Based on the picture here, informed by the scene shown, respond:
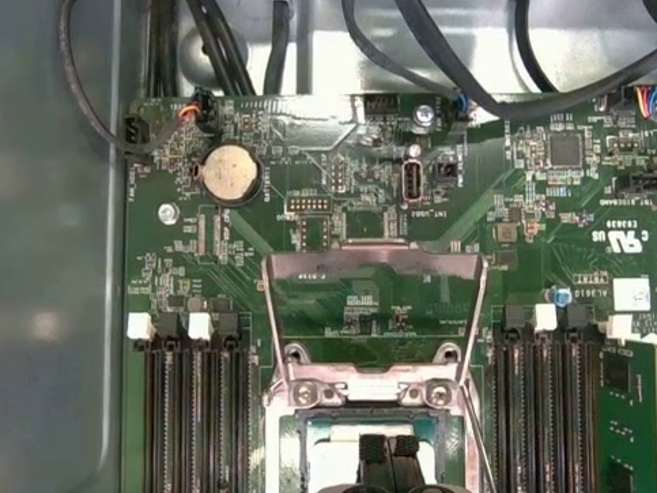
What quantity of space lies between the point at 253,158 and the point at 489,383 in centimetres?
11.6

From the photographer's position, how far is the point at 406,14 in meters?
0.145

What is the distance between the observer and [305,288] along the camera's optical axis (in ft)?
0.642

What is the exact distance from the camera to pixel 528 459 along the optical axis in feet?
0.606

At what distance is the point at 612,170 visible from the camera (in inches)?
7.57

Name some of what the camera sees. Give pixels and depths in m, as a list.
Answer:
- cpu cover [374, 264]: 0.192 m

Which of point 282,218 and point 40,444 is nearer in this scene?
point 40,444

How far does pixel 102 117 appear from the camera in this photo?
0.193m

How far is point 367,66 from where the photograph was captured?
0.215 meters

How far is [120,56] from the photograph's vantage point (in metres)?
0.203

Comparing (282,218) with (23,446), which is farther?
(282,218)

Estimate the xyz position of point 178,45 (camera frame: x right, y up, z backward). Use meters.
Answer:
(-0.061, 0.082, -0.223)

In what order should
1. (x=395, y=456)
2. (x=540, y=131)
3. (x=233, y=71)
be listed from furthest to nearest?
1. (x=233, y=71)
2. (x=540, y=131)
3. (x=395, y=456)

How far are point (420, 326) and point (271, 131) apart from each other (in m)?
0.090

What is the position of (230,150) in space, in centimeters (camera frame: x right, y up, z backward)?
(-3.5, 3.4, -19.6)

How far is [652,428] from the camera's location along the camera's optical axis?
0.505ft

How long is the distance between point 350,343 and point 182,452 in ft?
0.232

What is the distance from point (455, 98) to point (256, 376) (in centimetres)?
11.9
